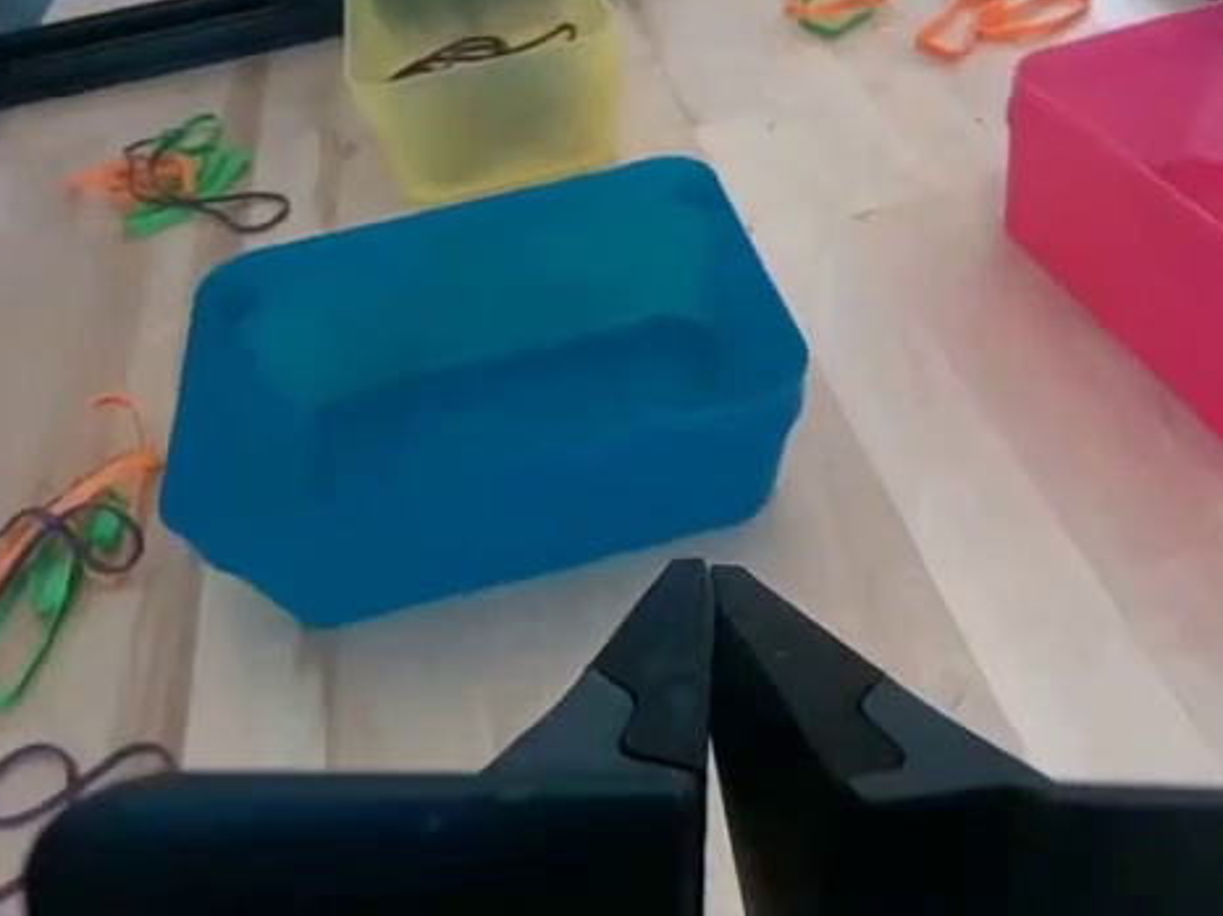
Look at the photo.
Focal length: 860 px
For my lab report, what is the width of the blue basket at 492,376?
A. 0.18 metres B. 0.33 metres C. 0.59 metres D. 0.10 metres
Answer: A
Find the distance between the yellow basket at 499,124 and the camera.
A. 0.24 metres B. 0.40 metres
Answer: B
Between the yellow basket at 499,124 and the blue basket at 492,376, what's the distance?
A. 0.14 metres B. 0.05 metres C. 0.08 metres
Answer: A
